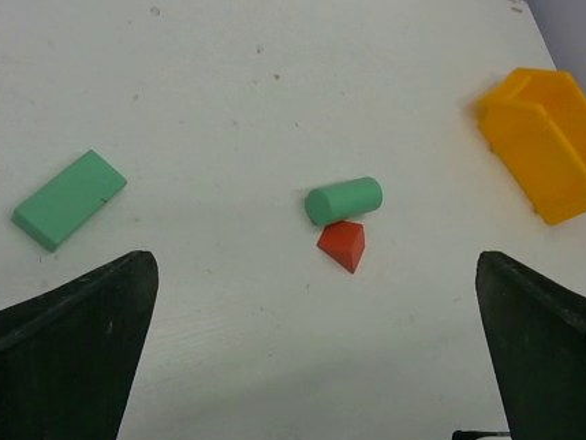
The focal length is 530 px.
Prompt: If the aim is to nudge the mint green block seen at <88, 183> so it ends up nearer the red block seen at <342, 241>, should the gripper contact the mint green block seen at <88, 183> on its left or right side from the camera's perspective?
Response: left

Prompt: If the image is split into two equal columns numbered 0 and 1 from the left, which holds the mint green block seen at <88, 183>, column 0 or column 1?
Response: column 0

